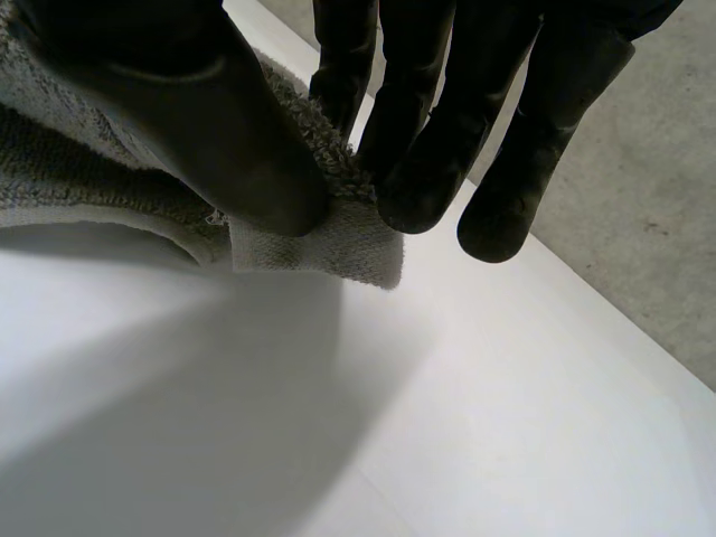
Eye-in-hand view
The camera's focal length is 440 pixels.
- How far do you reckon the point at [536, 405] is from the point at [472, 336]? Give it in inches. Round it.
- 2 in
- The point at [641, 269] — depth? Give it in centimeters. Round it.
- 57 cm
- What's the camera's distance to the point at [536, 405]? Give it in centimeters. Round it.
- 28 cm
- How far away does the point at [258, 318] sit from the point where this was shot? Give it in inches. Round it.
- 8 in
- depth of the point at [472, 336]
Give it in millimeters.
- 294 mm
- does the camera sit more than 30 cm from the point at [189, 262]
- No
